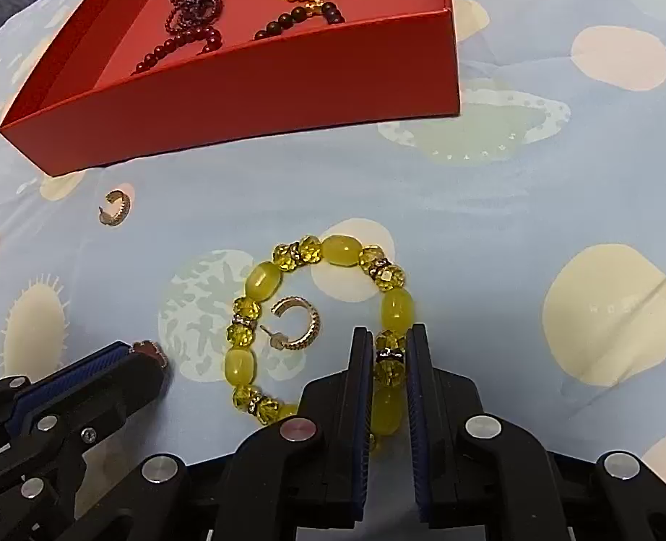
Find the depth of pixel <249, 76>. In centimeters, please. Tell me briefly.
Roughly 15.0 cm.

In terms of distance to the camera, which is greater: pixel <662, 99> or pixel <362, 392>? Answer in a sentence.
My answer is pixel <662, 99>.

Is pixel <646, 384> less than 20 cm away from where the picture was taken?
yep

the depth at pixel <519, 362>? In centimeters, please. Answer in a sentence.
The depth is 12.0 cm.

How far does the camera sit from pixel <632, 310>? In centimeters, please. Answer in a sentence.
It's about 11.3 cm away.

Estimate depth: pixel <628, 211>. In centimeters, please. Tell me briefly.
Maybe 12.4 cm.

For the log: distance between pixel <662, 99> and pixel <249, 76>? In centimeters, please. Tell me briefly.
Close to 16.1 cm.

